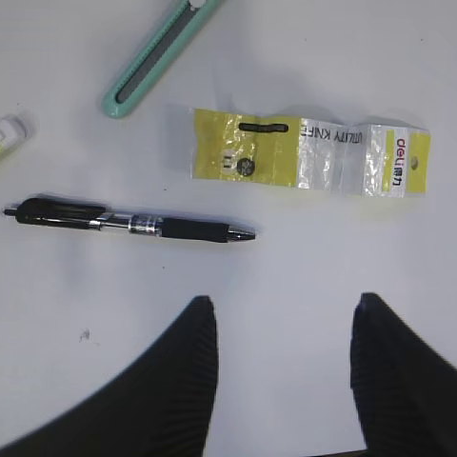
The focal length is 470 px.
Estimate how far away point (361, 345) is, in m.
0.106
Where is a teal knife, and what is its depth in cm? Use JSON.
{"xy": [149, 66], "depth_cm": 26.3}
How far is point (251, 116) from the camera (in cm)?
27.0
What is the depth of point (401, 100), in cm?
26.7
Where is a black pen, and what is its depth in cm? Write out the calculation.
Location: (48, 211)
Edge pixels: (8, 208), (251, 231)
Span in the image = √((251 − 8)² + (231 − 208)²) = 244 px
True span ≈ 14.5 cm
Depth = focal length × true span ÷ span in the image = 470 × 14.5 ÷ 244 = 27.9 cm
